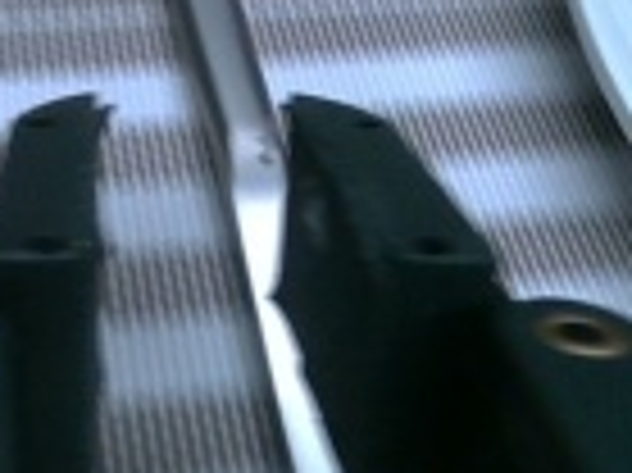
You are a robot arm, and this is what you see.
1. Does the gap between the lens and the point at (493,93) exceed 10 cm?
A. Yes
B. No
A
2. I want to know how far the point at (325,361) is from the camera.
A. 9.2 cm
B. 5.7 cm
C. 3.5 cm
A
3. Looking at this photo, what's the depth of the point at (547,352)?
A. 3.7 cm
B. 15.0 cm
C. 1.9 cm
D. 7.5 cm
D
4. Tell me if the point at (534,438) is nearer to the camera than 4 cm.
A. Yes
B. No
B
